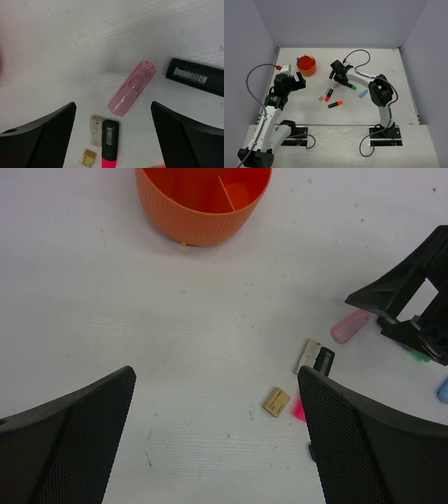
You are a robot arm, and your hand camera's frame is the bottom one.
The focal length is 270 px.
Depth of the tan block at (x=275, y=401) from the viewer (mm)? 350mm or so.
Estimate the camera's range to the round orange tub at (x=203, y=203). (in mm) Estimated at 322mm.
For this image, determine the depth of point (x=221, y=414). (in mm) 341mm from the camera.
Determine the additional camera distance of point (x=196, y=239) over point (x=320, y=468). (in mm) About 210mm.
